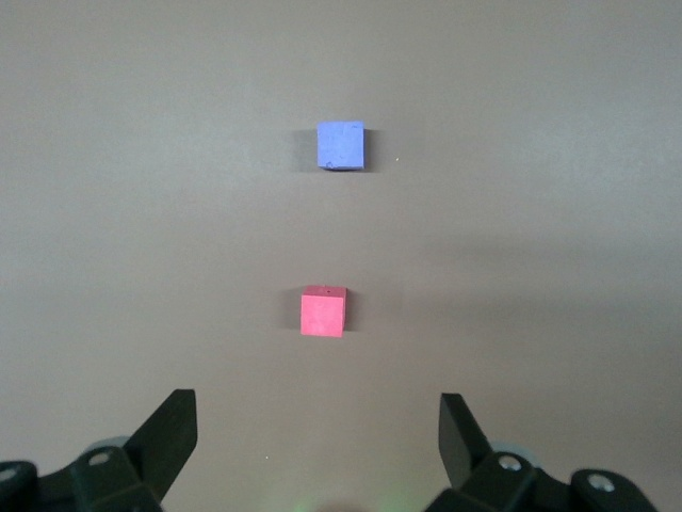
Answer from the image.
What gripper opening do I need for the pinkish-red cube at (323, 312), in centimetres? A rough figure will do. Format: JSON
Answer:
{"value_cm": 6}
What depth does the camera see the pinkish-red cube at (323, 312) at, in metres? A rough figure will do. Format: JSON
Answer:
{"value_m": 0.59}
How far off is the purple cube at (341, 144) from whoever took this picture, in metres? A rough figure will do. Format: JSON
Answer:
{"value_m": 0.55}
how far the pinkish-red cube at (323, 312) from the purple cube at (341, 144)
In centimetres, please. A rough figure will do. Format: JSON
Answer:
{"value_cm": 23}
